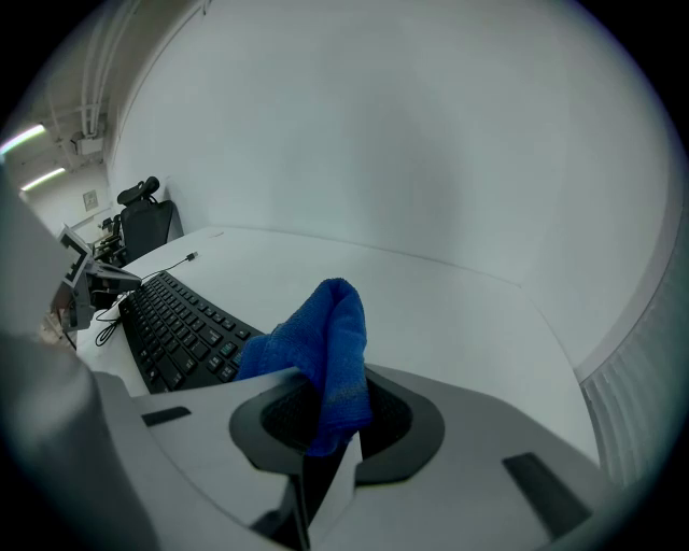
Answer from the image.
Q: From the camera, how far is the point at (x=270, y=350)? A rough figure will do. Tell me briefly.
A: 3 inches from the camera.
Q: Give me the depth of the point at (x=237, y=166). A rough figure will do. Tell me briefly.
A: It's roughly 17 inches from the lens.
Q: Need depth of the point at (x=236, y=185) from the camera. A rough figure will do. Tell me briefly.
A: It's 18 inches away.
Q: Which sits closer to the camera, the point at (x=283, y=246) or the point at (x=421, y=271), in this frame? Tell me briefly.
A: The point at (x=421, y=271), it seems.
Q: quick q: the point at (x=279, y=244) farther from cam than the point at (x=261, y=379)?
A: yes
